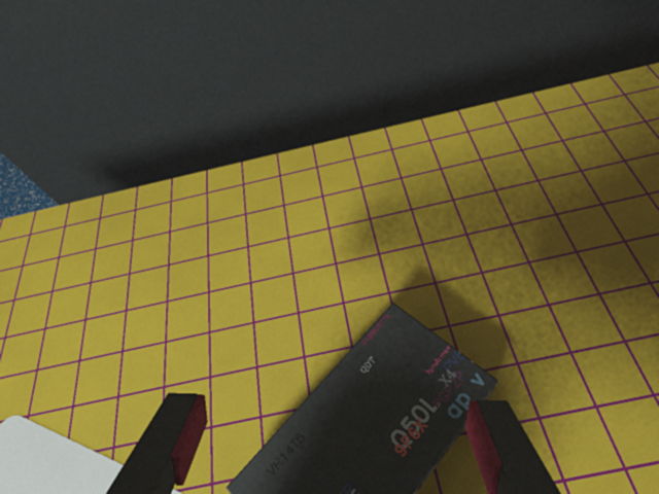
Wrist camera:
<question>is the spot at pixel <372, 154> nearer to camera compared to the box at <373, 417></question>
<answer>No</answer>
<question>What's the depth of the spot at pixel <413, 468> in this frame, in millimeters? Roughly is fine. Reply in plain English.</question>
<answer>About 175 millimeters from the camera.</answer>
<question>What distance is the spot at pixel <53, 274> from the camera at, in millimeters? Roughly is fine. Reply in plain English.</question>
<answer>The spot at pixel <53, 274> sits about 282 millimeters away.</answer>
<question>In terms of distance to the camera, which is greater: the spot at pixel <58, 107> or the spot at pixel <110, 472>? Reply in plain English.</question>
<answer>That would be the spot at pixel <58, 107>.</answer>
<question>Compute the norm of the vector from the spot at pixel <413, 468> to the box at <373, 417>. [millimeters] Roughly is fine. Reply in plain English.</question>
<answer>About 24 millimeters apart.</answer>
